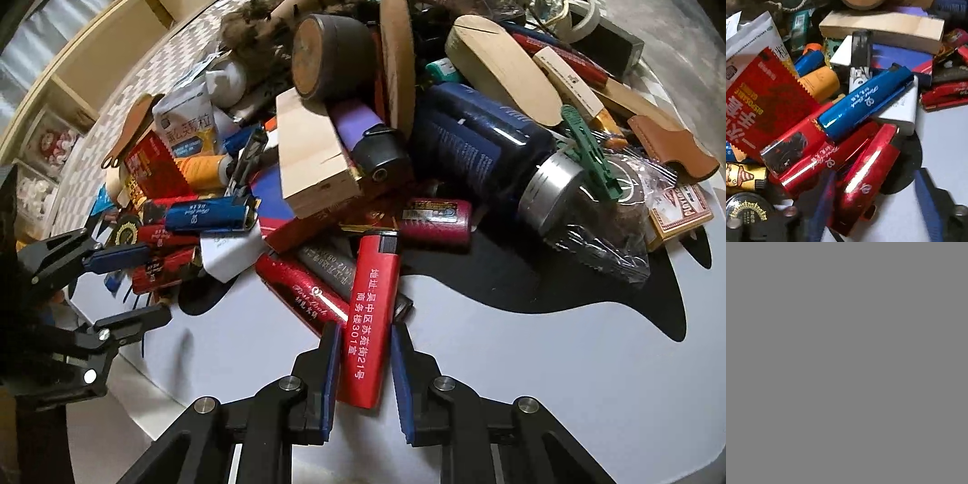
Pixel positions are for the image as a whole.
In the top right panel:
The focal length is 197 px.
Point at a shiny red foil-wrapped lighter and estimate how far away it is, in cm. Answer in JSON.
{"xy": [866, 179], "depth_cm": 11.7}
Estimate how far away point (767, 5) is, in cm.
16.1
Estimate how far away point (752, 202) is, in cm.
11.2
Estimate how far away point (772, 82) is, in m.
0.111
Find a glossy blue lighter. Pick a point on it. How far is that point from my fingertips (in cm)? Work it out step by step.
Where the fingertips would meet: at (872, 173), depth ≈ 13.1 cm
Glossy blue lighter: at (866, 99), depth ≈ 13.4 cm
Forward = object depth - fingertip depth = 13.4 - 13.1 = 0.3 cm
Right of the fingertips ≈ -0.4 cm
Down from the fingertips ≈ -5.0 cm
Total distance = √(forward² + right² + down²) = √(0.3² + (-0.4)² + (-5.0)²) = 5.0 cm
